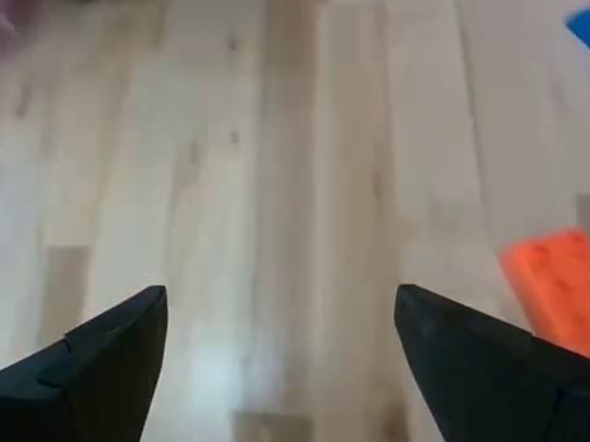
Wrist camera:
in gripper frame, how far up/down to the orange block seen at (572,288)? down 2.8 cm
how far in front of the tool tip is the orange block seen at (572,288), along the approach 6.5 cm
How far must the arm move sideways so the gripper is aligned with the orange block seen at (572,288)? right 13.5 cm
